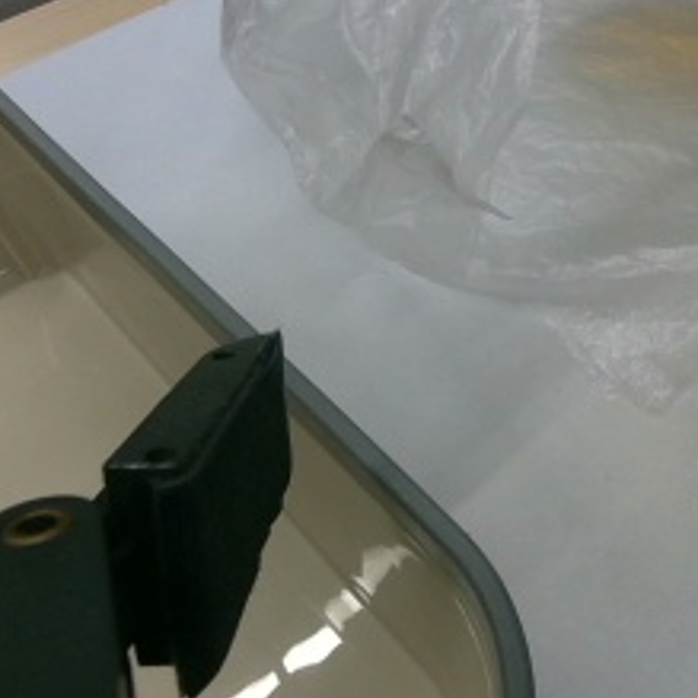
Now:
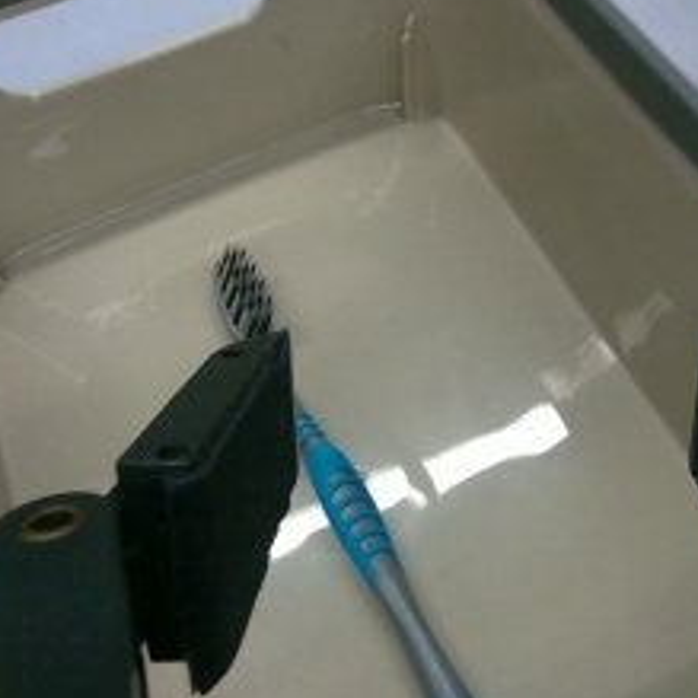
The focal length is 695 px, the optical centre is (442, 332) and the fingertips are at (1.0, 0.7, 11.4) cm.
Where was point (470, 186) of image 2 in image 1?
[95, 325]
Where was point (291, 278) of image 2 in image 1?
out of view
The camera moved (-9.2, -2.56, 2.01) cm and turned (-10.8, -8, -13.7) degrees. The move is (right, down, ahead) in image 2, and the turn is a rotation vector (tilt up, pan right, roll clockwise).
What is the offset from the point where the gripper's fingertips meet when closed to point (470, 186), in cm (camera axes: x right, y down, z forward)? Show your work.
Match in image 1: (95, 325)
Lens distortion: small
Without the rotation = (95, 325) rotated by (10.8, 8, 13.7) degrees = (227, 128)
Shift in x = 227 - 470 = -243 px
Pixels from centre = 227 - 442 = -215 px
Depth = (focal length * move right - pixels from centre * move ahead) / shift = (695 * (-9.2) - (-215) * 2.01) / (-243) = (-6394 - (-432.15)) / (-243) = -5961.85 / (-243) = 24.5 cm
Right of the camera = (x - centre x) * depth / focal length = (470 - 442) * 24.5 / 695 = 1.0 cm
Down from the camera = (y - centre y) * depth / focal length = (186 - 332) * 24.5 / 695 = -5.1 cm
From the fingertips = (right, down, depth) - fingertips = (1.0, -5.1, 24.5) - (1.0, 0.7, 11.4) = (0.0, -5.8, 13.1) cm
Would closing now pinch that exact spot? no
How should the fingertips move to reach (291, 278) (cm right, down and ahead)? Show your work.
Match in image 1: out of view, so can't triangulate
Estimated depth ~ 22.3 cm
Right of the camera = (x - centre x) * depth / focal length = (291 - 442) * 22.3 / 695 = -4.8 cm
Down from the camera = (y - centre y) * depth / focal length = (278 - 332) * 22.3 / 695 = -1.7 cm
From the fingertips = (right, down, depth) - fingertips = (-4.8, -1.7, 22.3) - (1.0, 0.7, 11.4) = (-5.8, -2.4, 10.9) cm
Would closing now pinch that exact spot? no
